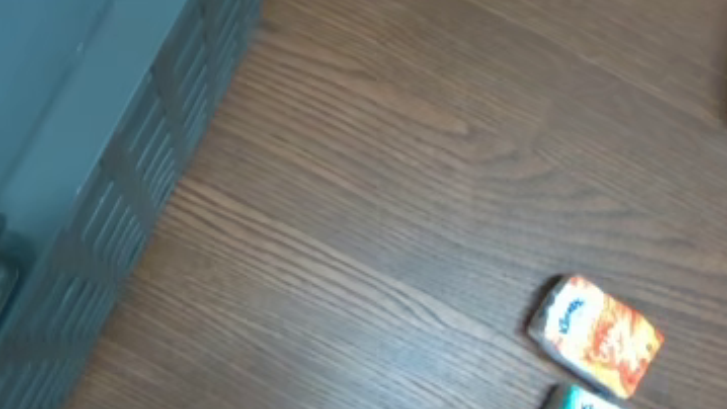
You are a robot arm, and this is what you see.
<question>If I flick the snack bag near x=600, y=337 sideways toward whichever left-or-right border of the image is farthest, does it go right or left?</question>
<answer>left</answer>
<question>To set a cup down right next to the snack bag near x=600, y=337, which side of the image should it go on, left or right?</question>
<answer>right</answer>
